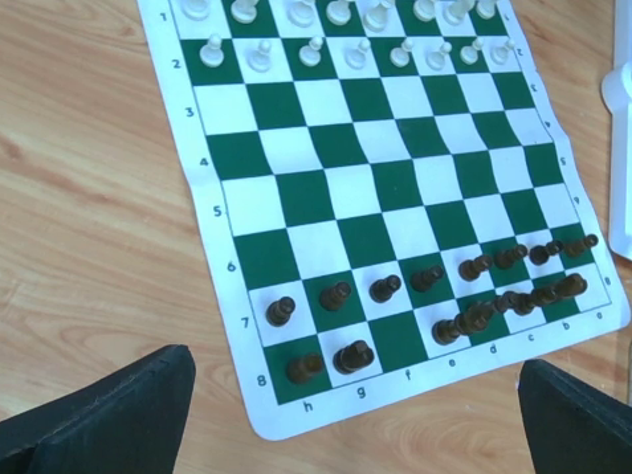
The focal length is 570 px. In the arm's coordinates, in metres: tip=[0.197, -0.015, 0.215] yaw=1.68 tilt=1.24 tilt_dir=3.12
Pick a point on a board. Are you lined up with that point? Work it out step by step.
Board: pixel (382, 170)
Going straight down, the gripper lands at: (224, 435)
Offset right in the picture ≈ 0.096 m
Offset up in the picture ≈ 0.197 m
Picture right, in the arm's axes = (cos(yaw), sin(yaw)) = (cos(1.68), sin(1.68)) = (-0.109, 0.994)
Picture up, in the arm's axes = (-sin(yaw), cos(yaw)) = (-0.994, -0.109)
Move = offset right · picture right + offset up · picture up = 0.096 · (-0.109, 0.994) + 0.197 · (-0.994, -0.109) = (-0.206, 0.074) m
Goal = tip + move = (0.197, -0.015) + (-0.206, 0.074) = (-0.009, 0.059) m
Distance to move = √((-0.206)² + 0.074²) = 0.219 m
Lined up (within 0.02 m)? 0.219 ≥ 0.02, so no
